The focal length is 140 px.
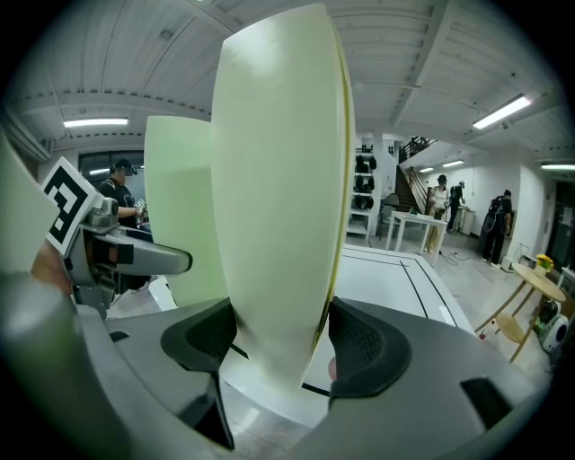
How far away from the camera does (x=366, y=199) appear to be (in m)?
2.619

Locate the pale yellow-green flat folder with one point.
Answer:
(278, 179)

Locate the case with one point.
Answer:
[180,210]

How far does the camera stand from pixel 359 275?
1.202ft

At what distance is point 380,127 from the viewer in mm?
2331

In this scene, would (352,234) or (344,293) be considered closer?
(344,293)

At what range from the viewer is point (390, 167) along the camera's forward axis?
3.864 m

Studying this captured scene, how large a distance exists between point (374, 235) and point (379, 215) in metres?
0.527

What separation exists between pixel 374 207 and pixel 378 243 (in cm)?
87.3

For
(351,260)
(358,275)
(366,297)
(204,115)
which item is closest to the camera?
(366,297)

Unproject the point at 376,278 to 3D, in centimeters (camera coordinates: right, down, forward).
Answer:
(26.6, 13.9, 33.9)

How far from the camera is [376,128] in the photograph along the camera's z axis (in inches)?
94.25

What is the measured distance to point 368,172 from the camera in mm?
2481

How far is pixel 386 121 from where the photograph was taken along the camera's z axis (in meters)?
2.195

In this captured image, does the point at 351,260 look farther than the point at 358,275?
Yes

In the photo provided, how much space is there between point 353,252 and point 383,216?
309.5cm

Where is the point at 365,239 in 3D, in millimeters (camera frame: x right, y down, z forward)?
(1819, 189, 2829)

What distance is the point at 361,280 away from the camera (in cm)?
34.1

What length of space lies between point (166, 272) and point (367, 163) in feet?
10.940
